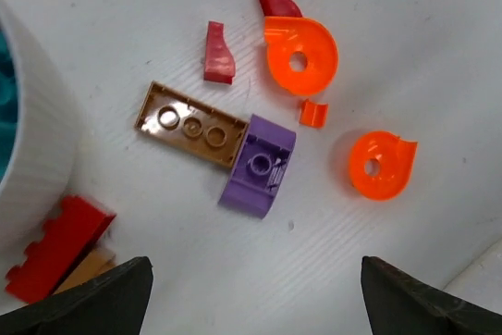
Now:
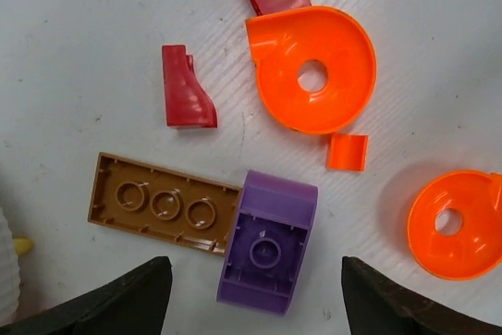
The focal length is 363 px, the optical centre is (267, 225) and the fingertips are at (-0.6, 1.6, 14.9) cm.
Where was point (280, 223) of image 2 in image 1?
[273, 145]
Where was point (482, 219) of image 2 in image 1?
[391, 165]
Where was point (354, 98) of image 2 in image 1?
[323, 79]
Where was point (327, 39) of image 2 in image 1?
[311, 40]
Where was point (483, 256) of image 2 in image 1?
[391, 187]
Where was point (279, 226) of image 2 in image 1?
[271, 148]
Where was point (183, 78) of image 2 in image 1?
[220, 44]
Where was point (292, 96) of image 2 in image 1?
[286, 71]
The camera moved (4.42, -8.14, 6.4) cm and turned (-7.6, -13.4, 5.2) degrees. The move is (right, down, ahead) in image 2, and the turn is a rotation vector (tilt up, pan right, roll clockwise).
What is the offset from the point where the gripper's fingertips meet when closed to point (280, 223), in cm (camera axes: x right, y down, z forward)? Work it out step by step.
Same point in image 1: (273, 145)
Lens distortion: small
Without the rotation = (273, 145) rotated by (7.6, 13.4, -5.2) degrees = (352, 85)
Shift in y = 85 - 223 = -138 px
Pixels from centre = 85 - 225 = -140 px
Depth = (focal length × move down - pixels from centre × move ahead) / shift = (363 × (-8.14) - (-140) × 6.4) / (-138) = (-2954.82 - (-896)) / (-138) = -2058.82 / (-138) = 14.9 cm
Right of the camera = (x - centre x) × depth / focal length = (280 - 267) × 14.9 / 363 = 0.5 cm
Down from the camera = (y - centre y) × depth / focal length = (223 - 225) × 14.9 / 363 = -0.1 cm
Offset = (right, down, depth) - fingertips = (0.5, -0.1, 14.9) - (-0.6, 1.6, 14.9) = (1.1, -1.7, 0.0) cm
If I closed now, would that point be between the fingertips? maybe
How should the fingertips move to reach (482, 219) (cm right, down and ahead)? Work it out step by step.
Same point in image 1: (391, 165)
Lens distortion: small
Without the rotation = (391, 165) rotated by (7.6, 13.4, -5.2) degrees = (493, 86)
Shift in y = 86 - 219 = -133 px
Pixels from centre = 86 - 225 = -139 px
Depth = (focal length × move down - pixels from centre × move ahead) / shift = (363 × (-8.14) - (-139) × 6.4) / (-133) = (-2954.82 - (-889.6)) / (-133) = -2065.22 / (-133) = 15.5 cm
Right of the camera = (x - centre x) × depth / focal length = (482 - 267) × 15.5 / 363 = 9.2 cm
Down from the camera = (y - centre y) × depth / focal length = (219 - 225) × 15.5 / 363 = -0.3 cm
Offset = (right, down, depth) - fingertips = (9.2, -0.3, 15.5) - (-0.6, 1.6, 14.9) = (9.8, -1.9, 0.6) cm
If I closed now, would that point be between the fingertips? no
